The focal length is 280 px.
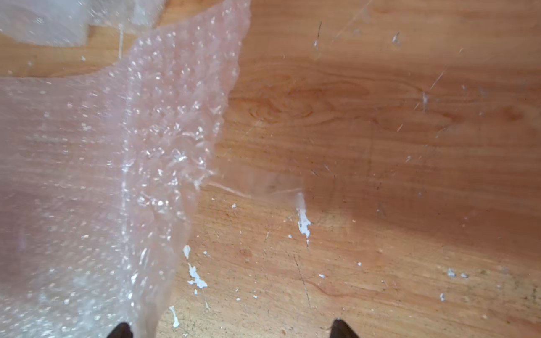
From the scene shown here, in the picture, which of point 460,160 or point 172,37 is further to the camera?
point 172,37

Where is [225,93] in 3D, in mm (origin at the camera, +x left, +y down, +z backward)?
(37, -55, -221)

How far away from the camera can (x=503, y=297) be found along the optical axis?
18.3cm

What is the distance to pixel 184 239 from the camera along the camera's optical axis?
8.32 inches

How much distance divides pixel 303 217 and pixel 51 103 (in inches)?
9.89

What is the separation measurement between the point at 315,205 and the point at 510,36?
0.153 m

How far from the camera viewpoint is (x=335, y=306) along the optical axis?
0.193 meters

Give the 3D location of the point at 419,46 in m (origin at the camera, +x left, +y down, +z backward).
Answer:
(-0.097, -0.076, -0.206)

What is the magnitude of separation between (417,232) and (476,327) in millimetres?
58

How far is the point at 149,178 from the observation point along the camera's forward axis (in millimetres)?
221

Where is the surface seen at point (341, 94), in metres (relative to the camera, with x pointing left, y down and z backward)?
(-0.048, -0.049, -0.209)

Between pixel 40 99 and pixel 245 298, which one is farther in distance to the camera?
pixel 40 99

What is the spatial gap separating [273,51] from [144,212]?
0.156m

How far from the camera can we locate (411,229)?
0.193 metres

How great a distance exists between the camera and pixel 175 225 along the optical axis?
214mm

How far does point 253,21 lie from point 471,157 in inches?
6.83

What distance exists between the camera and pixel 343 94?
20.8 cm

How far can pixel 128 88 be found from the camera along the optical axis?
0.769 ft

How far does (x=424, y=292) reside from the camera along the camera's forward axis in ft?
0.616

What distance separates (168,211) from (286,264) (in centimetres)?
9.8
